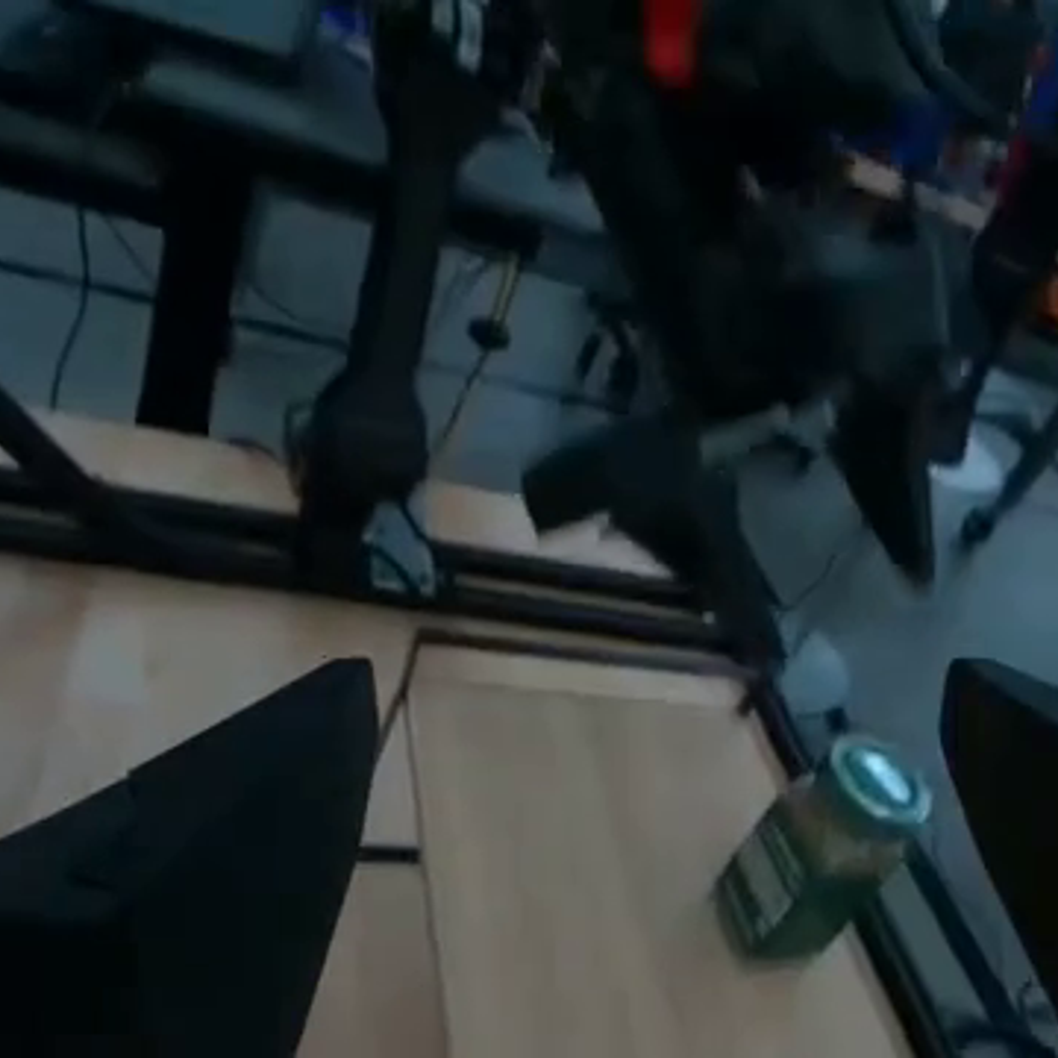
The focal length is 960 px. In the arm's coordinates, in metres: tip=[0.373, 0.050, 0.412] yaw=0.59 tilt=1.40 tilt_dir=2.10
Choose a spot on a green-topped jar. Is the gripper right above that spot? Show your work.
Green-topped jar: at (827, 847)
Where the gripper would land: below the image
Error right in the image: about 0.161 m
Error up in the image: about 0.175 m
Image right, in the arm's axes = (cos(yaw), sin(yaw)) = (cos(0.59), sin(0.59)) = (0.831, 0.556)
Image up, in the arm's axes = (-sin(yaw), cos(yaw)) = (-0.556, 0.831)
Move = error right * image right + error up * image up = 0.161 * (0.831, 0.556) + 0.175 * (-0.556, 0.831) = (0.036, 0.235) m
New position = tip + move = (0.373, 0.050) + (0.036, 0.235) = (0.409, 0.285) m
Length of the move = sqrt(0.036^2 + 0.235^2) = 0.238 m
Lined up (within 0.02 m)? 0.238 >= 0.02, so no
